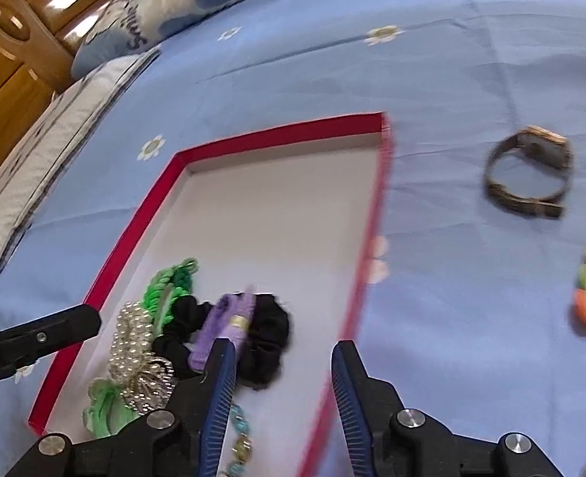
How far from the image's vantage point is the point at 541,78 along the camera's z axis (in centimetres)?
23.4

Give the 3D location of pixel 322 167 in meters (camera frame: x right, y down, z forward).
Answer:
(0.022, -0.054, 0.279)

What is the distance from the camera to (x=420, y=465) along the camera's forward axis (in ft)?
0.20

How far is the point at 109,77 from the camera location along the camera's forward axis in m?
0.69

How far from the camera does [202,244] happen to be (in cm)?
28.1

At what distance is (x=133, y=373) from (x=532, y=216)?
0.831 ft

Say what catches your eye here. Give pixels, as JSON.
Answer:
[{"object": "purple hair tie", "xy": [223, 329]}]

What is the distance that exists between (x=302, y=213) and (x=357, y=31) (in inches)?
11.31

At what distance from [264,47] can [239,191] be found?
0.991ft

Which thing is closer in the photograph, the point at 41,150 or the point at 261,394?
the point at 261,394

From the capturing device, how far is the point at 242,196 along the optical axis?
29.7 centimetres

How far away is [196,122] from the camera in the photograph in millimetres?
428

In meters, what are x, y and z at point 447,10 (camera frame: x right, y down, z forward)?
(0.187, -0.273, 0.352)

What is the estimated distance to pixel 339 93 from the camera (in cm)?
33.3

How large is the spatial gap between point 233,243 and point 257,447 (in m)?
0.15

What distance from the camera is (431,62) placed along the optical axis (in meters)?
0.30

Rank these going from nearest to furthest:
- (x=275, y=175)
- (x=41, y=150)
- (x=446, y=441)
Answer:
1. (x=446, y=441)
2. (x=275, y=175)
3. (x=41, y=150)

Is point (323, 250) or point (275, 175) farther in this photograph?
point (275, 175)
